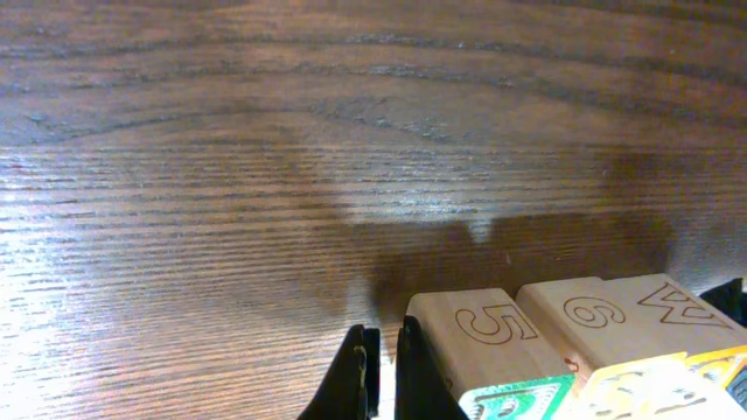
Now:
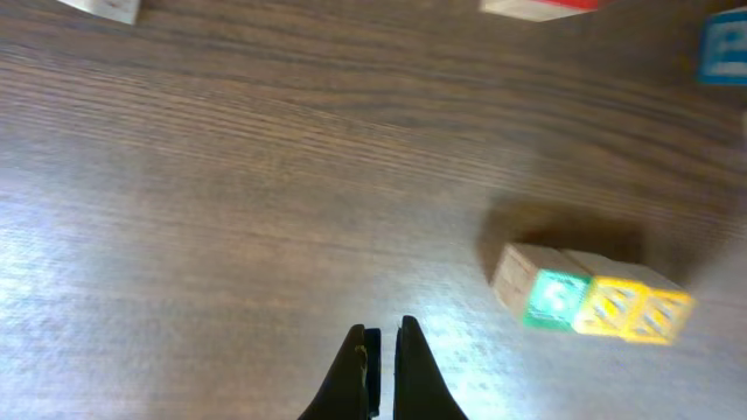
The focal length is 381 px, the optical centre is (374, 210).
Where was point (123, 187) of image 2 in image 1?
out of view
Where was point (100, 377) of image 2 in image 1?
out of view
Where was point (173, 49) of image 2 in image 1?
out of view
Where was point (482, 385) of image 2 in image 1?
out of view
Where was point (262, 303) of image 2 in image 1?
out of view
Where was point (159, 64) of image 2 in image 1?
out of view
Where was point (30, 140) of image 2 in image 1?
out of view
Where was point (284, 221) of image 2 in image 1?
out of view
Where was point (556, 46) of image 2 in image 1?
out of view
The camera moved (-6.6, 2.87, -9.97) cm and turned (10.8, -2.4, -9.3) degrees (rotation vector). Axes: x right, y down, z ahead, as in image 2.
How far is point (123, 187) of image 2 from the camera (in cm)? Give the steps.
In image 1: out of view, so can't triangulate
Depth by eye ~ 15.8 cm
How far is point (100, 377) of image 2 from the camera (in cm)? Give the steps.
In image 1: out of view, so can't triangulate
Depth by eye ~ 18.7 cm
